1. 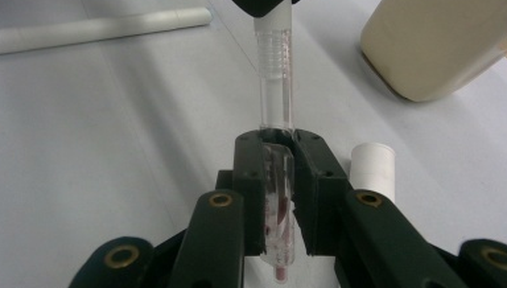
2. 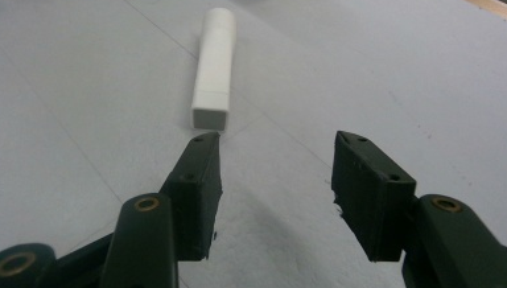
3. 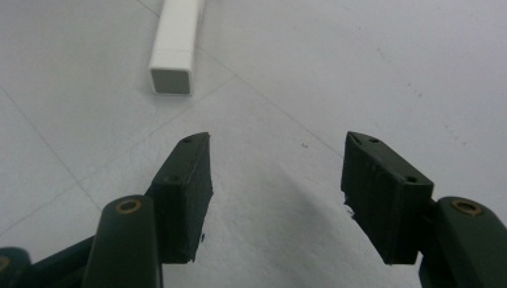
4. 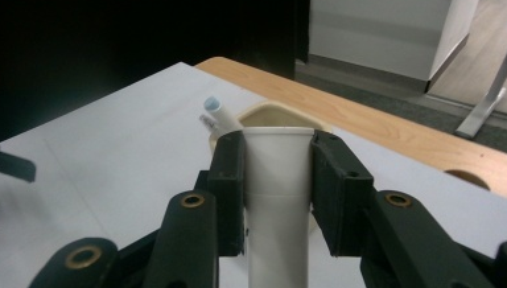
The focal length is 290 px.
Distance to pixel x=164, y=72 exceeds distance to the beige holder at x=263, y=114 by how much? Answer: 32.9 centimeters
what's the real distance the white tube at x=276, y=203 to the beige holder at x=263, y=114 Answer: 18.5 centimeters
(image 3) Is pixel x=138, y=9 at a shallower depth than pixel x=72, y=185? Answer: No
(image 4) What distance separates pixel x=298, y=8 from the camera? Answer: 176.2 centimeters
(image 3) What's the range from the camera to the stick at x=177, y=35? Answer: 14.0 centimeters
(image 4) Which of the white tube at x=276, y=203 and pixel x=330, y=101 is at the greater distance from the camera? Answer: Pixel x=330, y=101
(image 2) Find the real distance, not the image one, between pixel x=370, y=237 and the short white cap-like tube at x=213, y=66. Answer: 12.3 centimeters
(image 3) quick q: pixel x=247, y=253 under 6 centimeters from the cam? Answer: No
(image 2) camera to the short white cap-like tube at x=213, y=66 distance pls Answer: 16.3 centimeters
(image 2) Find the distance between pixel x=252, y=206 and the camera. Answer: 14.1 centimeters
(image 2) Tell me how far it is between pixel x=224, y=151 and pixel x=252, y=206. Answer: 3.4 centimeters
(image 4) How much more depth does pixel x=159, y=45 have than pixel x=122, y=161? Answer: 59.2 centimeters
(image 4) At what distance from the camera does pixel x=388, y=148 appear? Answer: 38.5 centimeters
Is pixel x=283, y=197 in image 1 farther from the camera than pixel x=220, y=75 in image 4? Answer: No
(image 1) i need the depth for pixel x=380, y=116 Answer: 21.3 centimeters
